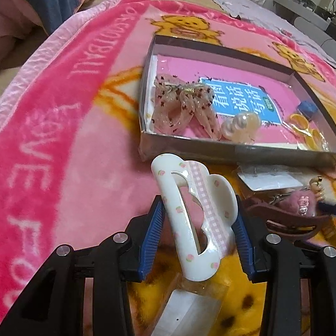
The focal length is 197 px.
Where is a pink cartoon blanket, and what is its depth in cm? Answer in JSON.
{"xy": [36, 158], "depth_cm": 14.7}
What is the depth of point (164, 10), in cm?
47.7
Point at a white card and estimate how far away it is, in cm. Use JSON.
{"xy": [269, 179], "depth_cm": 19.4}
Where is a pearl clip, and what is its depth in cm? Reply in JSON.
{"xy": [242, 126], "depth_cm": 19.2}
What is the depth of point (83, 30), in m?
0.30
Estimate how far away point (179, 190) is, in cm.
11.0
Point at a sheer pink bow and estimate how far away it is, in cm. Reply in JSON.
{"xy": [178, 104], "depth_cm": 19.6}
